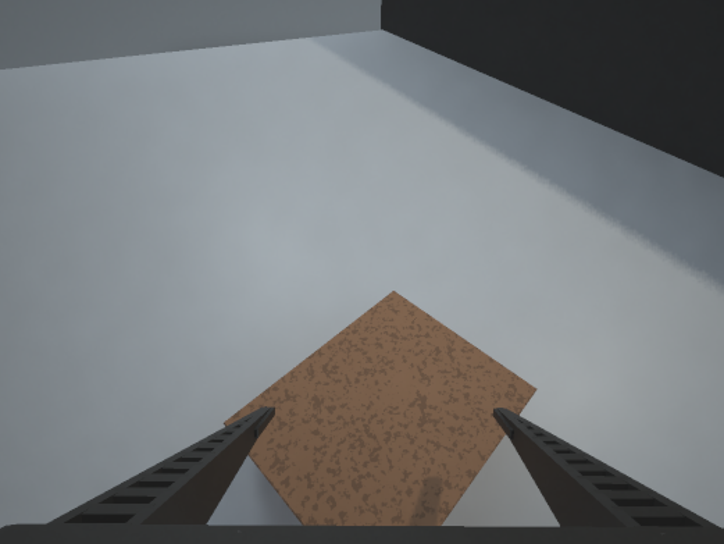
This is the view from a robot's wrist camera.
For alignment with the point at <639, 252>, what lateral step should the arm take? right 29.9cm
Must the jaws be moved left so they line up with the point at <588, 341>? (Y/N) N
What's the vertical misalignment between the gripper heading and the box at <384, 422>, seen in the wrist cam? down 2.0cm
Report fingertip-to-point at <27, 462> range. 26.4cm
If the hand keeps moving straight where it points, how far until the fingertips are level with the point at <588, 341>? 15.2cm
